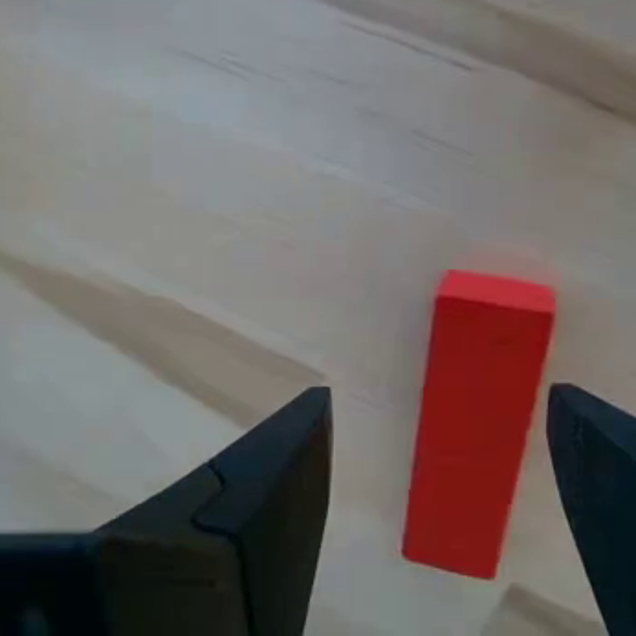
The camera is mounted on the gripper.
> Teleop here, how wide is the red block so I can set the jaws (centimeters)?
Maybe 2.4 centimeters.
> How far back from the lens is the red block (centimeters)?
It's roughly 13.1 centimeters from the lens.
